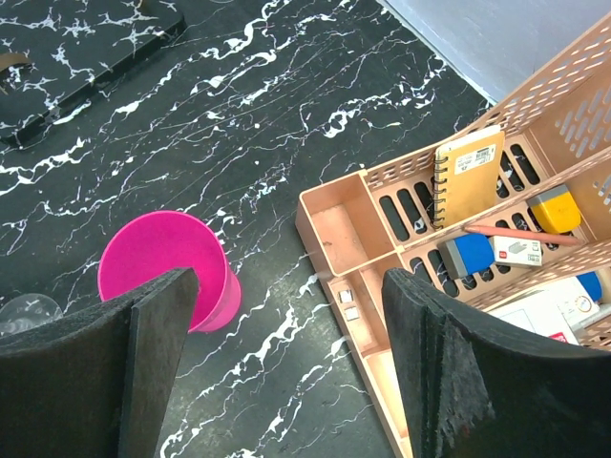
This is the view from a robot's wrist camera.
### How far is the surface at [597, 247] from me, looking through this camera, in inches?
15.8 inches.

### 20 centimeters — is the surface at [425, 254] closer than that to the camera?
No.

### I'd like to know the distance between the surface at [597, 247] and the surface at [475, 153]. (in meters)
0.172 meters.

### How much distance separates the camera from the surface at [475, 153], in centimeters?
38.2 centimeters.

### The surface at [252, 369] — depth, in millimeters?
387 millimeters.

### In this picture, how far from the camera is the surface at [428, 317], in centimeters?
10.1 centimeters.

